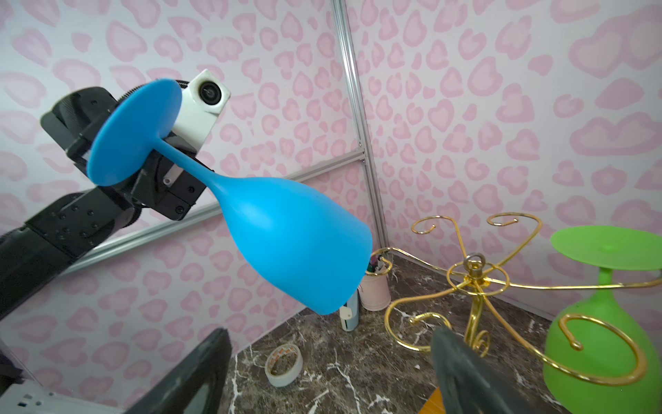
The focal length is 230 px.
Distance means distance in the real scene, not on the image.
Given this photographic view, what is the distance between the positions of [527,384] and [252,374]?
1.958 feet

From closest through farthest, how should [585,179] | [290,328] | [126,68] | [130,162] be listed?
[130,162] < [585,179] < [126,68] < [290,328]

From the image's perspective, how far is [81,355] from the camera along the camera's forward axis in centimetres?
55.7

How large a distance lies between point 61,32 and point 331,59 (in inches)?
25.42

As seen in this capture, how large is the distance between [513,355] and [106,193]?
73.2 cm

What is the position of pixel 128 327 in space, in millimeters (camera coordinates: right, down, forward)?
(-517, 287, 597)

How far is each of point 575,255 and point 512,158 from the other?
38.5cm

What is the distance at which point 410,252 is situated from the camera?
890 millimetres

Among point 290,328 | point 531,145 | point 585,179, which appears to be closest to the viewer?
point 585,179

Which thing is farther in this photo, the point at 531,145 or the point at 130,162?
the point at 531,145

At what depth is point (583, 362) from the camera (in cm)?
22.1

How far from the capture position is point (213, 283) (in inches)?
27.06

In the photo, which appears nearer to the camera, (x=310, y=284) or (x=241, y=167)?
(x=310, y=284)

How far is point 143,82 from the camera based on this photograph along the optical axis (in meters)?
0.552

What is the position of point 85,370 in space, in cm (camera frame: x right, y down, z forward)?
(-59.5, 37.0, 56.4)

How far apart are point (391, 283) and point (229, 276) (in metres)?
0.516

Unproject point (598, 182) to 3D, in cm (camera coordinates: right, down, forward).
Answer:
(48.4, -4.3, 41.5)

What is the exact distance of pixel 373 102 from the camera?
2.592 feet

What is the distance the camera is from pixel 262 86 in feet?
2.239

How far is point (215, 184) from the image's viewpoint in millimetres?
159

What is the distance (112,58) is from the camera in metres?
0.521

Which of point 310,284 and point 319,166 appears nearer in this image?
point 310,284

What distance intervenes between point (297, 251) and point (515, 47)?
582mm
